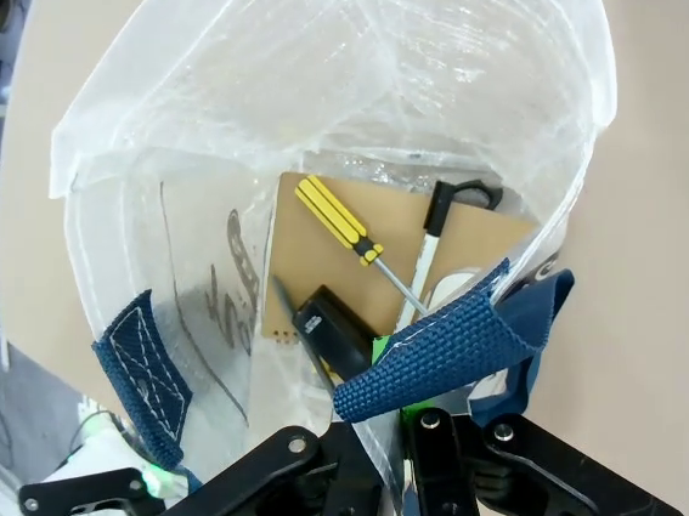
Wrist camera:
How far off is the flat brown packet at (x=317, y=264) from the point at (x=380, y=244)?
=> 5.6 centimetres
What's the 3D distance the yellow-handled screwdriver at (x=337, y=221) to the point at (x=321, y=284)?
=> 5.6 centimetres
Could you work out the distance between the point at (x=626, y=423) and the point at (x=16, y=440)?
=> 258.2 centimetres
